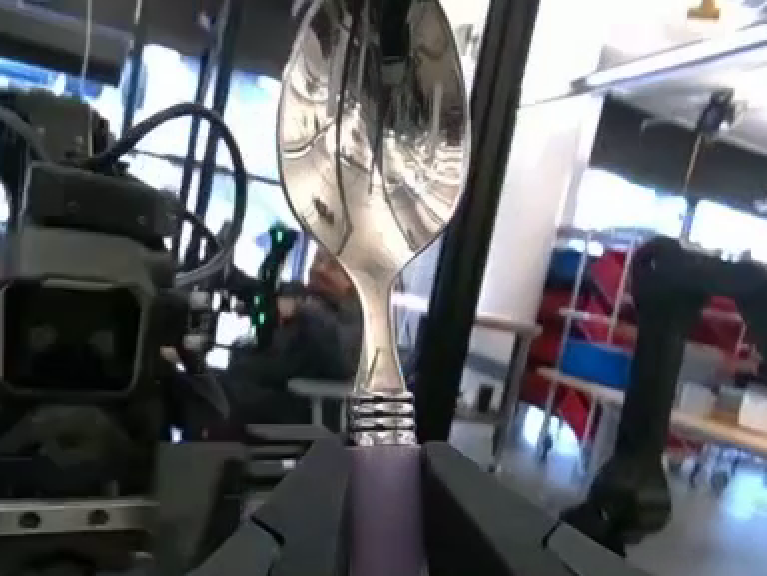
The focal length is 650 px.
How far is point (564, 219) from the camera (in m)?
3.898
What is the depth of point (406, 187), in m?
0.113
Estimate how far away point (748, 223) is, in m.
4.328
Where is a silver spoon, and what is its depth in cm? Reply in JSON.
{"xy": [374, 115], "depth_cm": 11.3}
